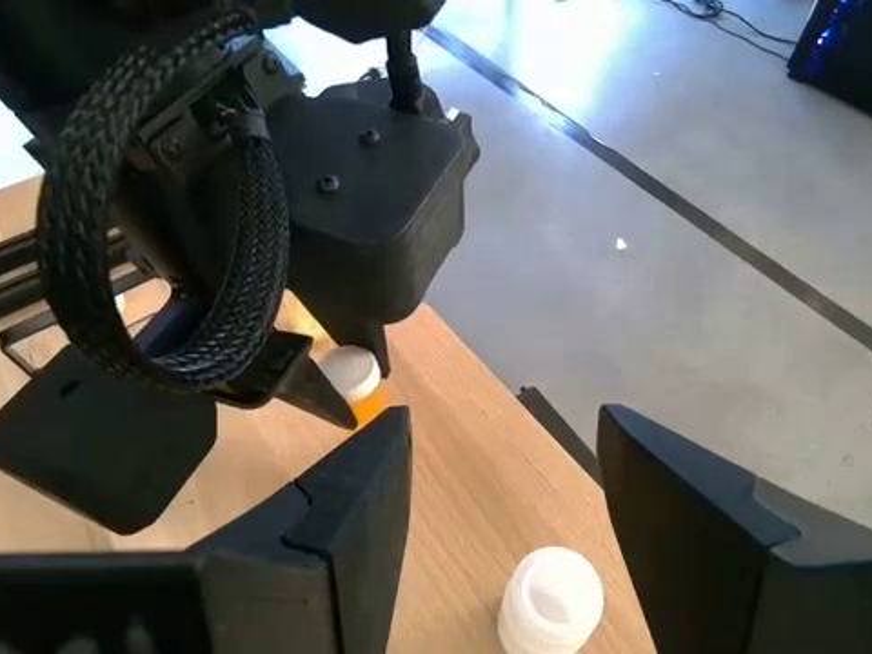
Give the straight-line distance between the white bottle at x=554, y=596 and the tool tip. I need it in m. Tell me briefly.

About 0.140 metres from the white bottle at x=554, y=596.

